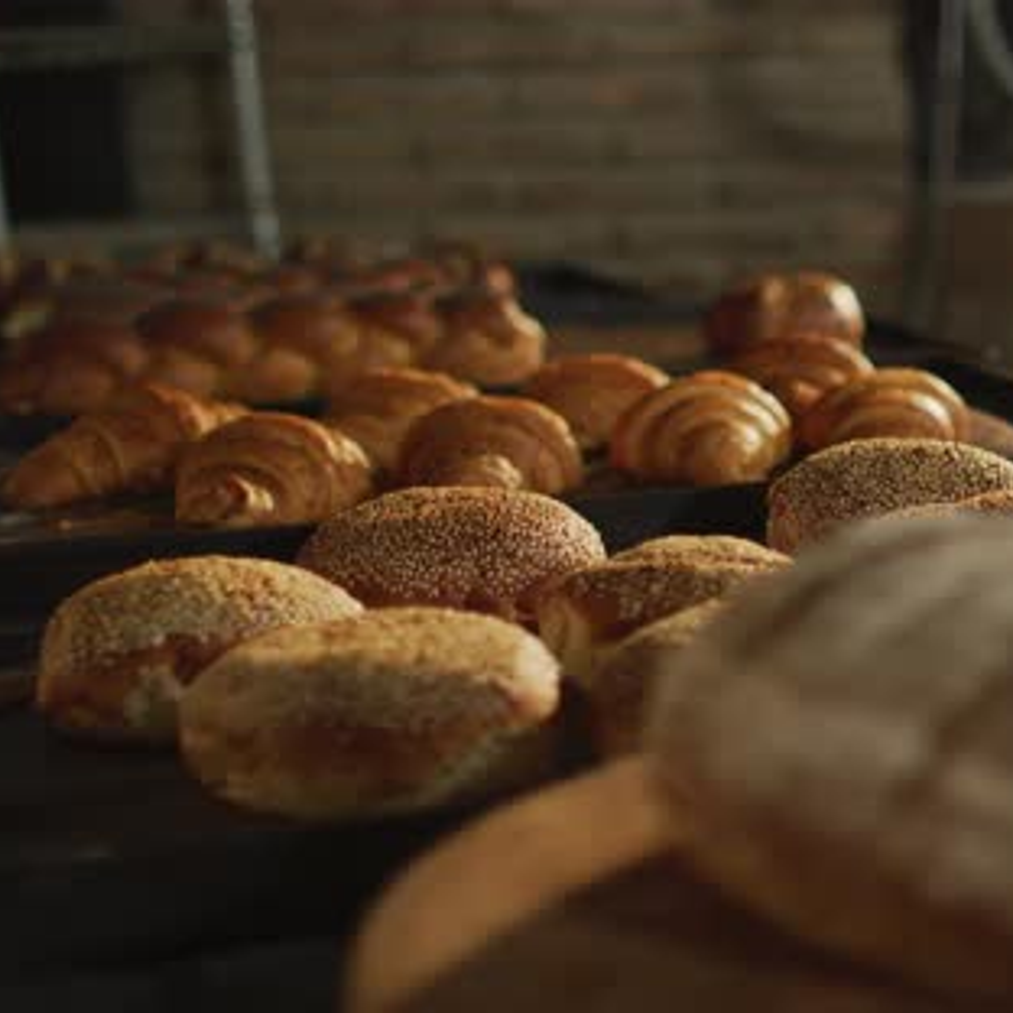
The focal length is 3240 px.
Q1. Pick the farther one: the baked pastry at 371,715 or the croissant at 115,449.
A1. croissant

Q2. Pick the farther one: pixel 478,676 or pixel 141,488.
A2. pixel 141,488

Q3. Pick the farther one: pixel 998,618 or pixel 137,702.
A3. pixel 137,702

